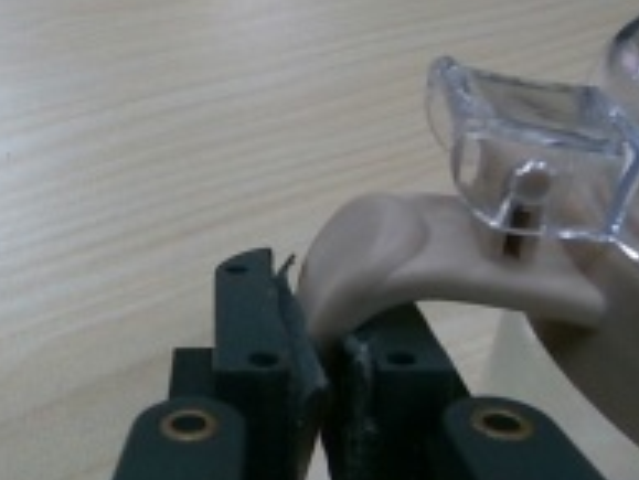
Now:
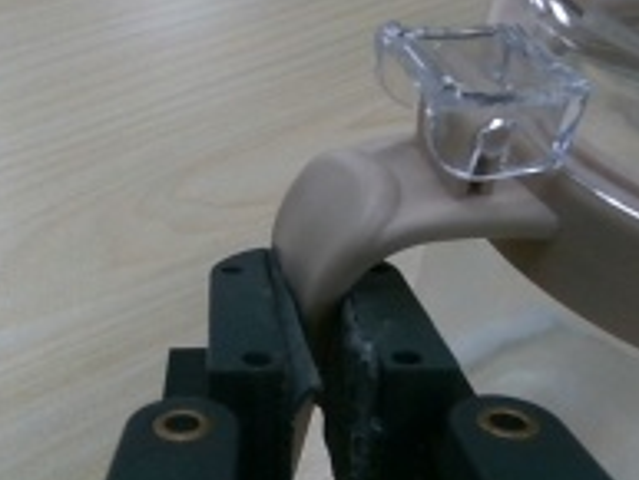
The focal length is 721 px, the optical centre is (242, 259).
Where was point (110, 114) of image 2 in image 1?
[421, 127]
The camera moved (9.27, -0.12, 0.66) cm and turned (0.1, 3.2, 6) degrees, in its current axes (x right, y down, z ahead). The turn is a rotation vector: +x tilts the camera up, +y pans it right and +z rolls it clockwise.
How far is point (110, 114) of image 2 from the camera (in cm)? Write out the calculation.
Match in image 1: (421, 127)
Lens distortion: small
With the camera's turn undone = (421, 127) rotated by (-0.1, -3.2, -6) degrees = (364, 114)
Shift in x = 364 − 110 = 254 px
Pixels from centre = 364 − 242 = 122 px
Depth = (focal length × move right − pixels from centre × move ahead) ÷ shift = (721 × 9.27 − 122 × 0.66) ÷ 254 = (6683.67 − 80.52) ÷ 254 = 6603.15 ÷ 254 = 26.0 cm
